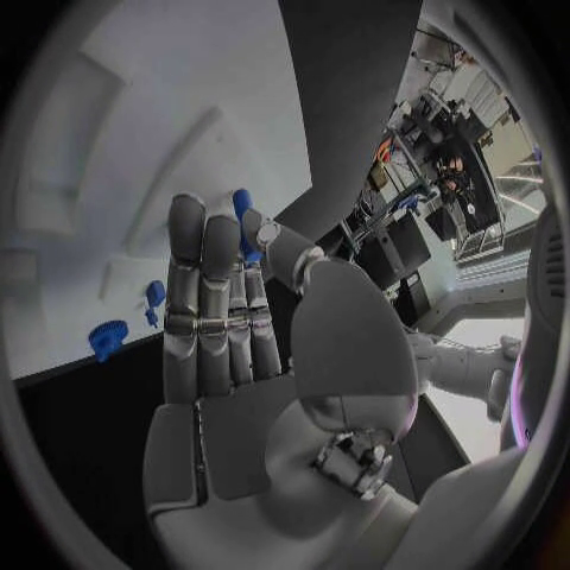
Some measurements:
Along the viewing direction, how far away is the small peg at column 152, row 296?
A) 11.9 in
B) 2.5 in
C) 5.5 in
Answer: C
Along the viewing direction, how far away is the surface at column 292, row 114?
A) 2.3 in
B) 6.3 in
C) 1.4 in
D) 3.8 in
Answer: D
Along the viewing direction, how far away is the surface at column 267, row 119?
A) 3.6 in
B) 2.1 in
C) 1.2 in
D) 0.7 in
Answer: A
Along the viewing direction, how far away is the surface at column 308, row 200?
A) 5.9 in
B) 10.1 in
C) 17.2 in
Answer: B
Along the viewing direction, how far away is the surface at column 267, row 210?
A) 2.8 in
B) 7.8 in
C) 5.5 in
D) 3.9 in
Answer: B
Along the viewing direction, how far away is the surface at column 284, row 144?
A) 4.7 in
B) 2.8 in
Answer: A
